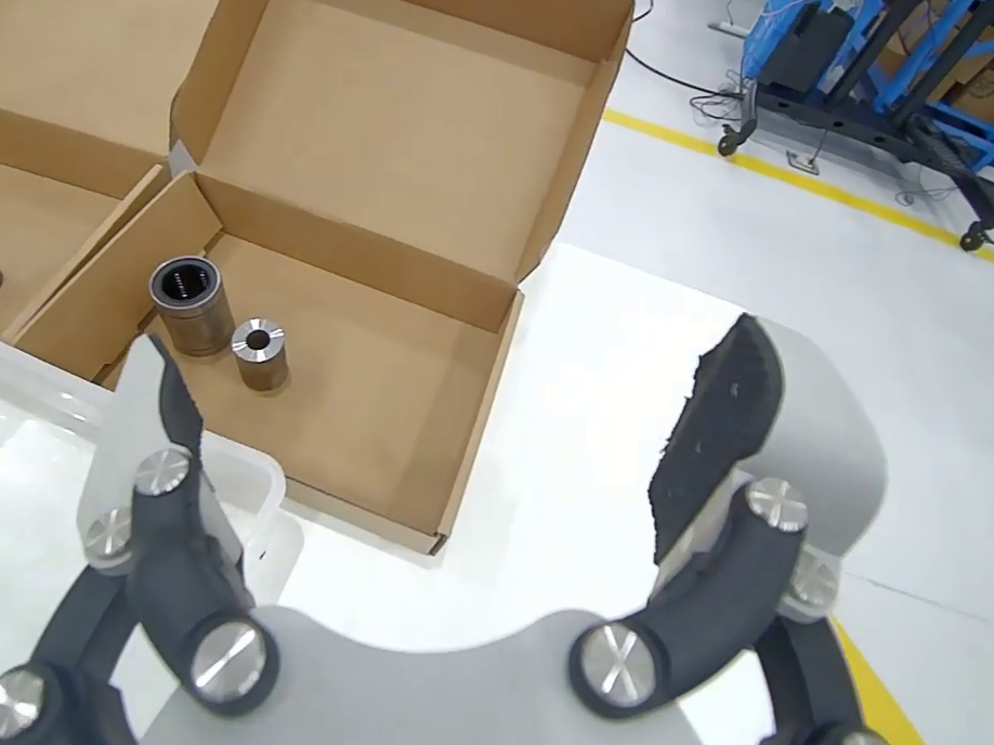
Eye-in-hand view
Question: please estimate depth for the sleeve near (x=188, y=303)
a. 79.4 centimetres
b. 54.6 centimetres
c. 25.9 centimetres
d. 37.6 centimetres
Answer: d.

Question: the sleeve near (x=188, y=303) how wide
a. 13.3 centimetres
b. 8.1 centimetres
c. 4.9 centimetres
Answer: c.

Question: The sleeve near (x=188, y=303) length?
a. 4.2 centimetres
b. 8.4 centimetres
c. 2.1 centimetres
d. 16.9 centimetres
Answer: b.

